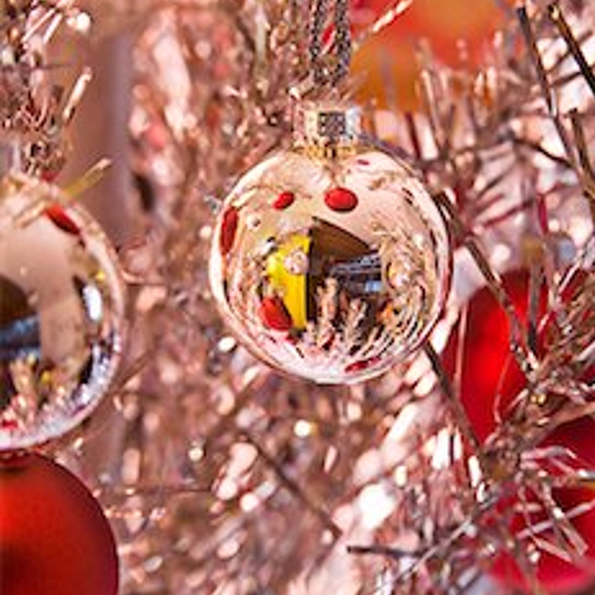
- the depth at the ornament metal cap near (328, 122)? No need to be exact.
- About 70 centimeters
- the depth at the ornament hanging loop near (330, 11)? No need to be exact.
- About 72 centimeters
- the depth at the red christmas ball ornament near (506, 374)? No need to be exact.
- About 80 centimeters
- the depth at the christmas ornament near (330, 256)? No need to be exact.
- About 68 centimeters
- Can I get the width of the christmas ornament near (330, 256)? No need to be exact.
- About 6 centimeters
